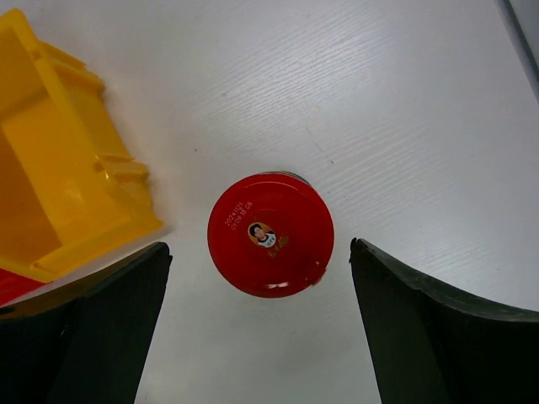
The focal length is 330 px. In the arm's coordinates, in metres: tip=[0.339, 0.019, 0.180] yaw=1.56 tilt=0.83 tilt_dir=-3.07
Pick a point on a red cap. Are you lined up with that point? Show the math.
Red cap: pixel (270, 227)
Where the gripper would land if it went straight down: (264, 241)
Offset right in the picture ≈ 0.004 m
Offset up in the picture ≈ 0.007 m
Picture right, in the arm's axes = (cos(yaw), sin(yaw)) = (cos(1.56), sin(1.56)) = (0.011, 1.000)
Picture up, in the arm's axes = (-sin(yaw), cos(yaw)) = (-1.000, 0.011)
Move = offset right * picture right + offset up * picture up = 0.004 * (0.011, 1.000) + 0.007 * (-1.000, 0.011) = (-0.007, 0.004) m
New position = tip + move = (0.339, 0.019) + (-0.007, 0.004) = (0.332, 0.023) m
Distance to move = sqrt((-0.007)^2 + 0.004^2) = 0.008 m
Lined up (within 0.02 m)? 0.008 < 0.02, so yes
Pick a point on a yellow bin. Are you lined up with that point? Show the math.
Yellow bin: pixel (76, 199)
Where the gripper would land if it went straight down: (264, 241)
Offset right in the picture ≈ -0.194 m
Offset up in the picture ≈ 0.019 m
Picture right, in the arm's axes = (cos(yaw), sin(yaw)) = (cos(1.56), sin(1.56)) = (0.011, 1.000)
Picture up, in the arm's axes = (-sin(yaw), cos(yaw)) = (-1.000, 0.011)
Move = offset right * picture right + offset up * picture up = -0.194 * (0.011, 1.000) + 0.019 * (-1.000, 0.011) = (-0.021, -0.194) m
New position = tip + move = (0.339, 0.019) + (-0.021, -0.194) = (0.318, -0.175) m
Distance to move = sqrt((-0.021)^2 + (-0.194)^2) = 0.195 m
Lined up (within 0.02 m)? 0.195 >= 0.02, so no
